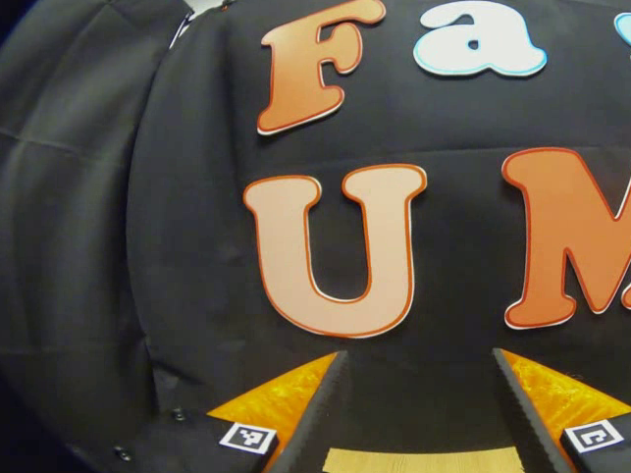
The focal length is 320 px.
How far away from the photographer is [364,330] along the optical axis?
1.404 ft

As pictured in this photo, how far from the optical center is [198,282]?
0.51 m

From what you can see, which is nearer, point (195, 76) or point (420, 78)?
point (420, 78)

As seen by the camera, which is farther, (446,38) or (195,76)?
(195,76)

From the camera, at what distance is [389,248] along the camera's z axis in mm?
411

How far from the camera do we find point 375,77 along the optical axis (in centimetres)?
42.6

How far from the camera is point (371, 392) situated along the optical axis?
44.0cm

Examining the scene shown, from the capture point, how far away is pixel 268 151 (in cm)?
48.2

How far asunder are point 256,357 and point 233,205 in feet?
0.95

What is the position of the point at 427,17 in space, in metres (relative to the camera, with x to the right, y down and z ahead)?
(0.158, -0.440, 0.401)

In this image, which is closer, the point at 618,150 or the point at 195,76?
the point at 618,150

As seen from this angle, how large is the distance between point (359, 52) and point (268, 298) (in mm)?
475

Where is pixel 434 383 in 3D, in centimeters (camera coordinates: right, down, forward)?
(16.0, 25.7, 40.4)

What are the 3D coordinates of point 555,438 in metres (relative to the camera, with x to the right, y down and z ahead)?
(0.061, 0.071, 0.053)

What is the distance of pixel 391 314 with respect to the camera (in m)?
0.41

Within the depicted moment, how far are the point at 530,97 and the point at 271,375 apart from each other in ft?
2.19

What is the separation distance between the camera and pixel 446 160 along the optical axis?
0.39 metres

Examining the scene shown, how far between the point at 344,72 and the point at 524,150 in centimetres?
31.4

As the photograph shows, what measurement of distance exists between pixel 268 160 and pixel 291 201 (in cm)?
9.0

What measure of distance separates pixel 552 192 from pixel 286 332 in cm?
46.6

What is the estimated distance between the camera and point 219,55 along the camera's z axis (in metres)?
0.53
